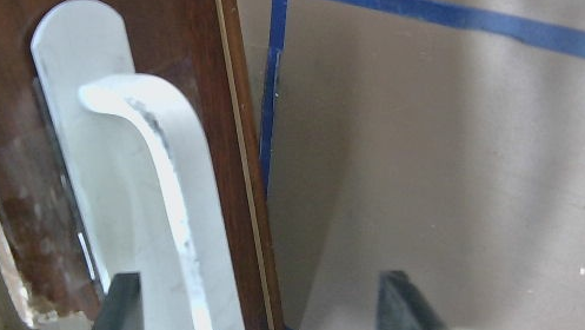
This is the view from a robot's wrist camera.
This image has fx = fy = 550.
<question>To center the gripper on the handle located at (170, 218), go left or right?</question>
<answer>I'd say left.</answer>
